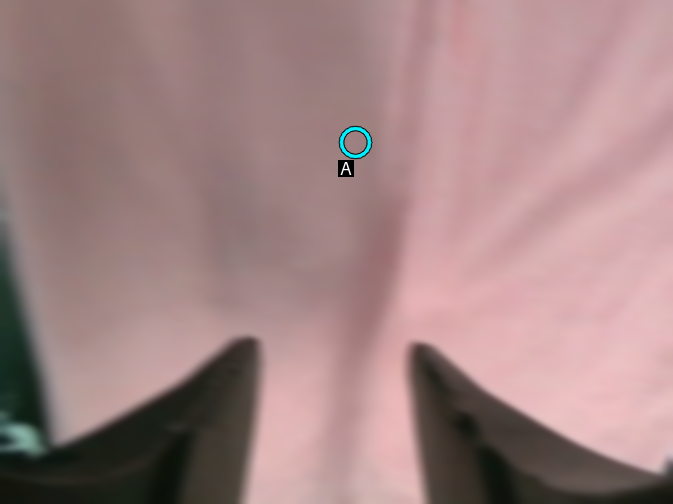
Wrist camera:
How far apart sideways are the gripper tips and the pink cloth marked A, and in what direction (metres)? Right: 0.005 m
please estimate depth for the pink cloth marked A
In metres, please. 0.151 m
